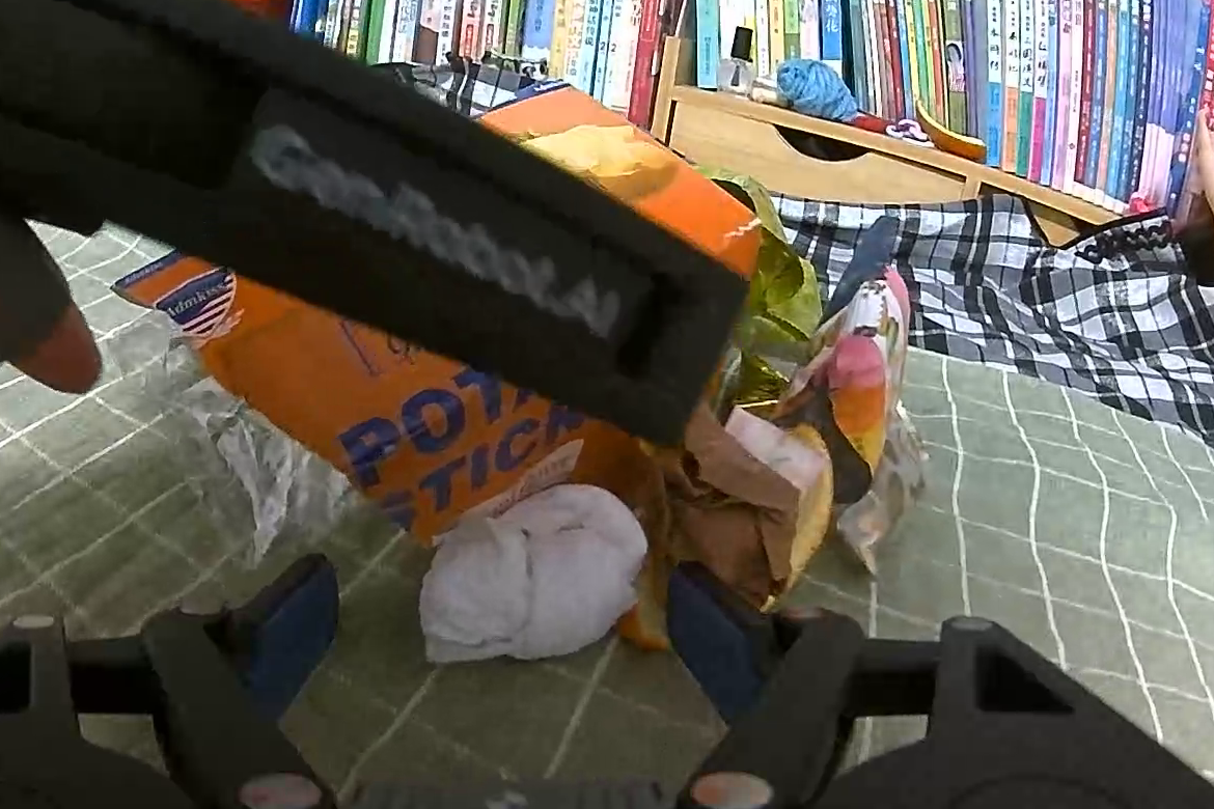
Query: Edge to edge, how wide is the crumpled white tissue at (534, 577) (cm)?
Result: 4.6 centimetres
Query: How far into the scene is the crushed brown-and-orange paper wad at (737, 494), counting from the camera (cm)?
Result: 15.8 centimetres
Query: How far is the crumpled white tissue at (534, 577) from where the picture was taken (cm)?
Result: 15.1 centimetres
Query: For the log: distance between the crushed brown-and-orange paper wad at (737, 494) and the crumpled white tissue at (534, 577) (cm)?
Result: 4.6 centimetres
